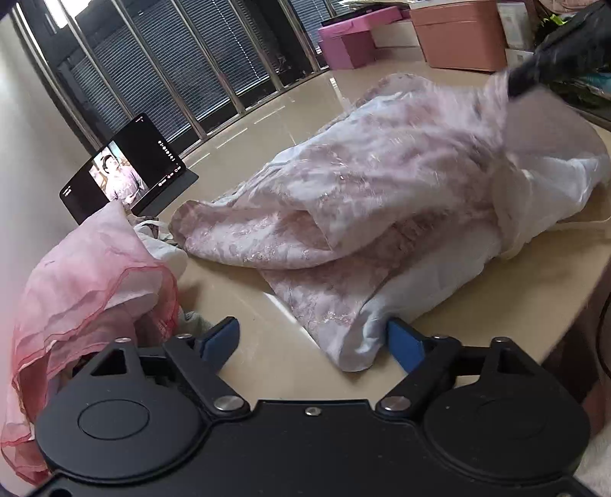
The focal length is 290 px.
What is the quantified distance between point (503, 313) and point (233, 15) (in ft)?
2.990

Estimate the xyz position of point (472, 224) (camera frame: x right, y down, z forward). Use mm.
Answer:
(85, -14, 135)

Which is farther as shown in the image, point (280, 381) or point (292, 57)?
point (292, 57)

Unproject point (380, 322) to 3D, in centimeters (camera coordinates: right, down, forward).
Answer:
(3.4, 3.5, 13.5)

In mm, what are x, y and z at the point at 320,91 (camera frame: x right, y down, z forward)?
(19, -375, 595)

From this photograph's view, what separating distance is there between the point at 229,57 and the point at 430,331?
2.795 feet

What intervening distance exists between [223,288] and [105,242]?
0.416ft

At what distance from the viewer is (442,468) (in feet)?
0.123

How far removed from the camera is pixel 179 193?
51.4 centimetres

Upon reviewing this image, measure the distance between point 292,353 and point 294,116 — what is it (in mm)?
483

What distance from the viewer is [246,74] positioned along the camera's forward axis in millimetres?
714

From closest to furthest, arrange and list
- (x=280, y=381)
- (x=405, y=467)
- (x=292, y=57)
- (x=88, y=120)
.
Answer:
(x=405, y=467), (x=280, y=381), (x=88, y=120), (x=292, y=57)

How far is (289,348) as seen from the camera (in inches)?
7.27

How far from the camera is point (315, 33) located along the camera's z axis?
2.308 ft

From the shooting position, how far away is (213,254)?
253mm

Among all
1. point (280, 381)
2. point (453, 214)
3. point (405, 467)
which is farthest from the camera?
point (280, 381)

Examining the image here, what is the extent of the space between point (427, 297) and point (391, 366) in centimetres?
4.4

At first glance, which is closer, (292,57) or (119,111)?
(119,111)

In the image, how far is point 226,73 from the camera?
680mm

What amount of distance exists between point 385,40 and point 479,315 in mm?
712

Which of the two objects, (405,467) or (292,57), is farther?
(292,57)

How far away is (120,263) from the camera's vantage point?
196 mm

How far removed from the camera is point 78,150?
1.997ft
